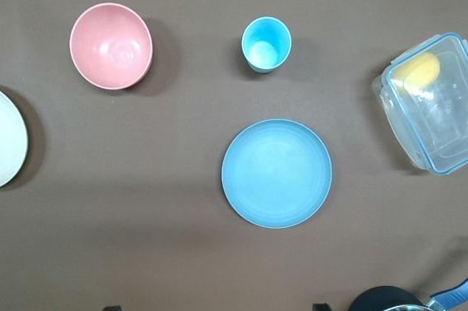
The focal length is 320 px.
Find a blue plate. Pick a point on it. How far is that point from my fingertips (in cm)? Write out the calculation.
Where the fingertips would meet: pixel (218, 308), depth ≈ 16.4 cm
Blue plate: pixel (276, 173), depth ≈ 60.2 cm
Forward = object depth − fingertip depth = 60.2 − 16.4 = 43.8 cm
Right of the fingertips ≈ 7.9 cm
Down from the fingertips ≈ -9.4 cm
Straight-line distance = √(forward² + right² + down²) = √(43.8² + 7.9² + (-9.4)²) = 45.5 cm
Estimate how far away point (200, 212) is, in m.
0.614
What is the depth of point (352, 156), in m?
0.599
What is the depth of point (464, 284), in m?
0.536
